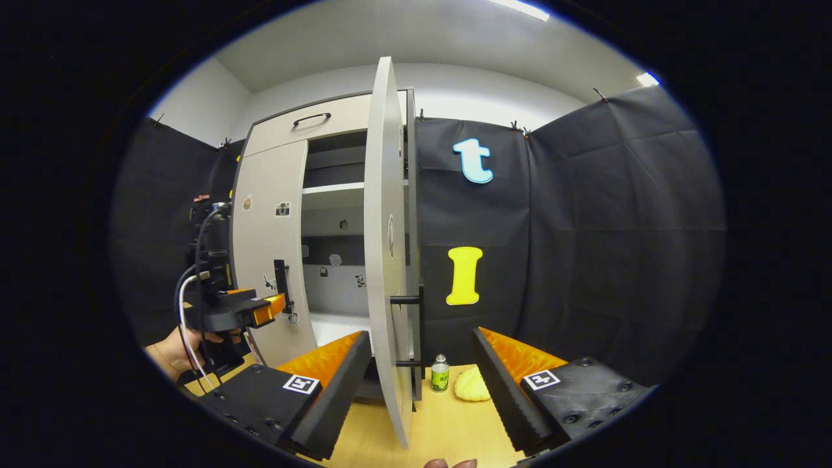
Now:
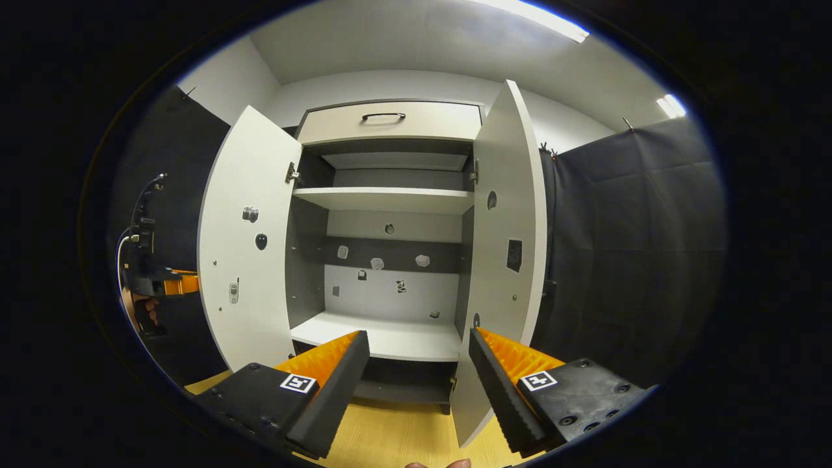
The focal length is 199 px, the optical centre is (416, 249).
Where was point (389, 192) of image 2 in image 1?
[320, 192]
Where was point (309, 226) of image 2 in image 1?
hidden
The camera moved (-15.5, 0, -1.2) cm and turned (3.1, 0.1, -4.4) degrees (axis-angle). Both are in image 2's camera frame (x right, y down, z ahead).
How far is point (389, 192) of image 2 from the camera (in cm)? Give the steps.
In image 1: (320, 192)
Lens distortion: too large to triangulate
Estimated depth ≈ 42.4 cm
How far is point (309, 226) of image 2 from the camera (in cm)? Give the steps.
In image 1: hidden, so can't triangulate
Estimated depth ≈ 54.1 cm
